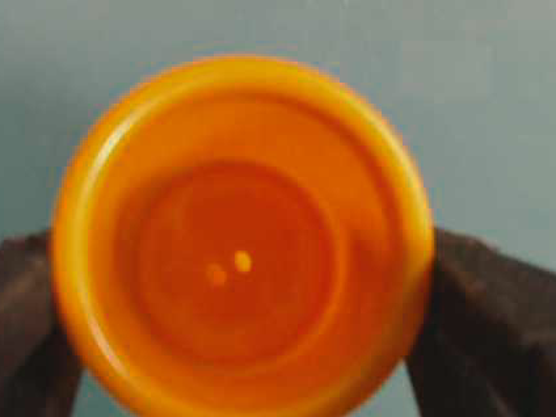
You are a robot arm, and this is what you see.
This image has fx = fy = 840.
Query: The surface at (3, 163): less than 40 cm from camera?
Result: Yes.
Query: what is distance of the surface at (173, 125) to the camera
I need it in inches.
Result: 5.1 in, roughly.
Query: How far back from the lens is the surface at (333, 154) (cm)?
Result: I'd say 13.6 cm.
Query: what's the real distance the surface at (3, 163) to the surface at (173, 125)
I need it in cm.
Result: It's about 12.1 cm.
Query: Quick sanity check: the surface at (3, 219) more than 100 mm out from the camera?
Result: Yes.
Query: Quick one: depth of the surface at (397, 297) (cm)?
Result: Around 12.5 cm.
